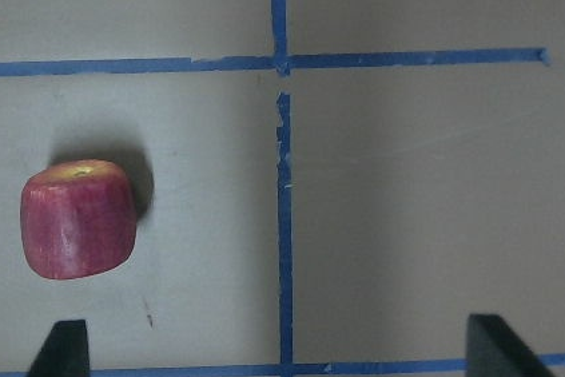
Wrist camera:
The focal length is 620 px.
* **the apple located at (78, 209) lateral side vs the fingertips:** left
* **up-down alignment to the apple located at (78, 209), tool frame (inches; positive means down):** 1.2
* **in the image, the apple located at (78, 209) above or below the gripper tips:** above
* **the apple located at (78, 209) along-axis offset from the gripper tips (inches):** 8.6
